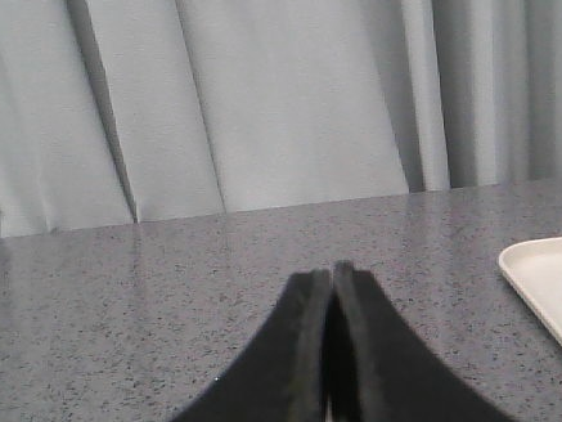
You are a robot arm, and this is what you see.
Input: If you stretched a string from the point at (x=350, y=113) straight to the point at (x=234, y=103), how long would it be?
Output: Approximately 117 mm.
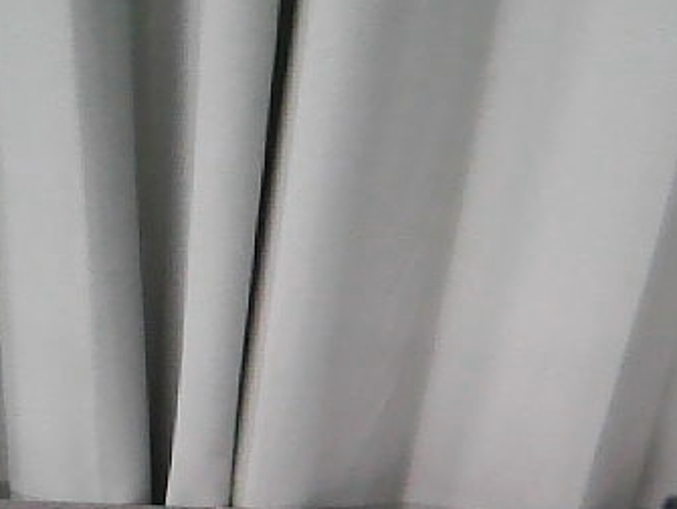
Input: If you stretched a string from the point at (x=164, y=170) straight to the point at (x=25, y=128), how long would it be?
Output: Approximately 75 mm.
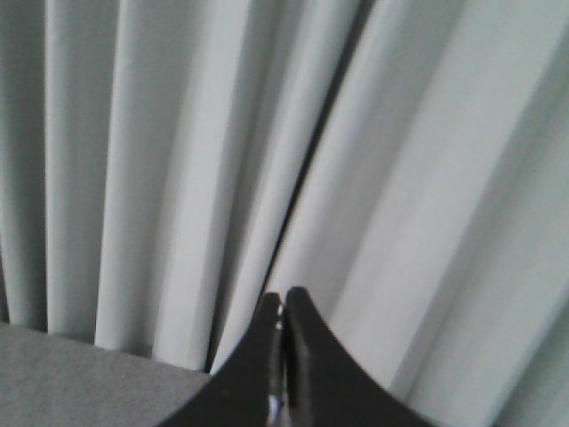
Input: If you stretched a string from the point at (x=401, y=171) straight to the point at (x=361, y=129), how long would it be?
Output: Approximately 91 mm.
